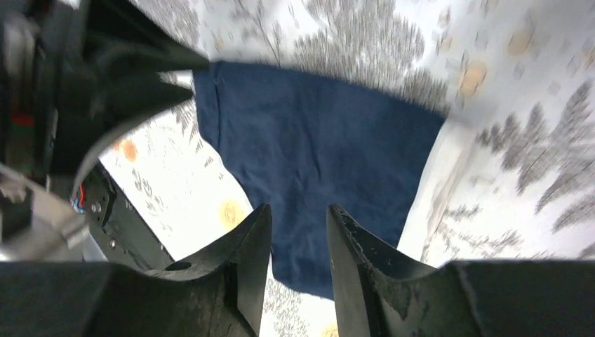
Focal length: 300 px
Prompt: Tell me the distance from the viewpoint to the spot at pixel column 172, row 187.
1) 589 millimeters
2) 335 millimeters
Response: 2)

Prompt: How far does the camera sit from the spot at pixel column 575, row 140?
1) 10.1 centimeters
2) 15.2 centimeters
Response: 2)

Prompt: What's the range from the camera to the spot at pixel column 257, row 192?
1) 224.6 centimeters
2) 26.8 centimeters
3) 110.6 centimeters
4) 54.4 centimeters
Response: 2)

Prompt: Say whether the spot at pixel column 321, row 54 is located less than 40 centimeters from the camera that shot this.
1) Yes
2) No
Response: 1)

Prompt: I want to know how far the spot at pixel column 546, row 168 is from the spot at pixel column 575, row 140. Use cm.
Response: 1.8 centimeters

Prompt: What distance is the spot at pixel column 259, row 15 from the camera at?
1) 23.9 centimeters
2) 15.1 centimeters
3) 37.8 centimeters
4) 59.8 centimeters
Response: 1)

